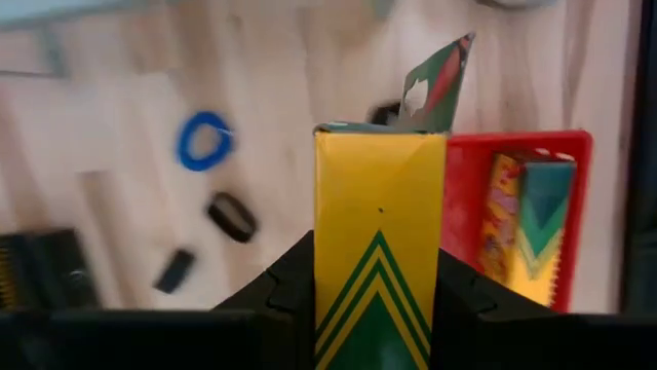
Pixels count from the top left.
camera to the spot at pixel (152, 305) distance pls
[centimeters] I'd say 35.9 cm.
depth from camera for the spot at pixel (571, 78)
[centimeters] Around 25.4 cm.
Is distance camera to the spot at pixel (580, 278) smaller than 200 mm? no
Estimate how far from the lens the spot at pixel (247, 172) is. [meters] Depth: 0.307 m.
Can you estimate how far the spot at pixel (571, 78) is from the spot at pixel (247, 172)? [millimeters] Close to 274 mm.
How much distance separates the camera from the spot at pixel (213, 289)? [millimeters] Roughly 343 mm.
